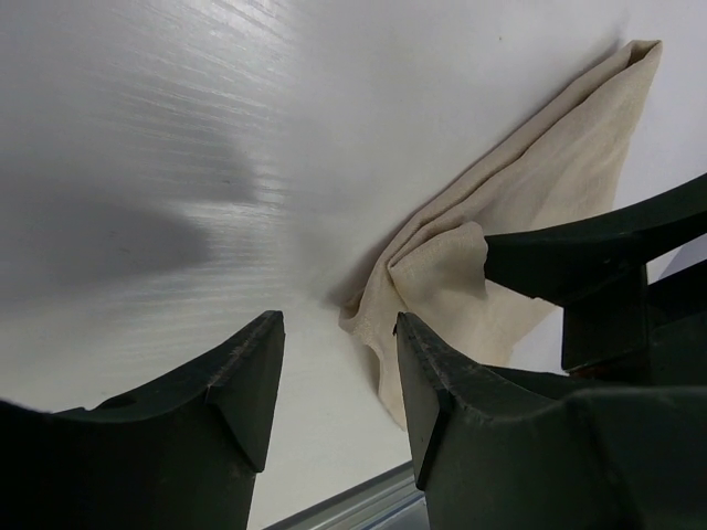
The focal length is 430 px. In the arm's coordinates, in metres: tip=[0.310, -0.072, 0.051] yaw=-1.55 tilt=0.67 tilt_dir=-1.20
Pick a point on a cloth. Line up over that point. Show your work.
Cloth: at (550, 176)
Going straight down, the gripper lands at: (281, 260)
Gap right in the image ≈ 0.176 m
Gap up in the image ≈ -0.011 m (measured parallel to the ground, though from here the point appears above the landing spot)
Image right, in the arm's axes = (cos(yaw), sin(yaw)) = (cos(-1.55), sin(-1.55)) = (0.021, -1.000)
Image up, in the arm's axes = (-sin(yaw), cos(yaw)) = (1.000, 0.021)
Move = gap right · image right + gap up · image up = 0.176 · (0.021, -1.000) + (-0.011) · (1.000, 0.021) = (-0.007, -0.176) m
Target = tip + move = (0.310, -0.072) + (-0.007, -0.176) = (0.303, -0.248) m
Distance to move = √((-0.007)² + (-0.176)²) = 0.176 m
Lined up to begin with (within 0.02 m)? 0.176 ≥ 0.02, so no
